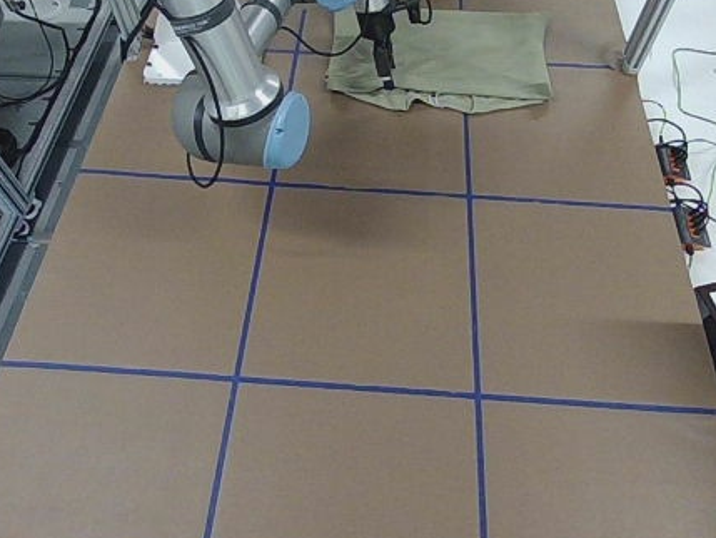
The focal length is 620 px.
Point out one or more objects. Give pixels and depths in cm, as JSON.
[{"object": "orange black connector block", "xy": [673, 156], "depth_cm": 136.5}]
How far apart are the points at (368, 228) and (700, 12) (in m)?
1.244
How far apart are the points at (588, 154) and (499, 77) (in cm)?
27.6
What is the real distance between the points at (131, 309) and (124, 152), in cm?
37.2
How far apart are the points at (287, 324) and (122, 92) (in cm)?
69.6
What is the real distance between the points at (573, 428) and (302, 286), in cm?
50.8
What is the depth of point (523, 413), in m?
0.992
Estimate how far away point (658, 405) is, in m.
0.998
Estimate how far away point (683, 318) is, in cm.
108.9
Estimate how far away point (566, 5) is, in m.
1.588
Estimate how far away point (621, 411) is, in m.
0.990
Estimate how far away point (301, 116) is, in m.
0.920
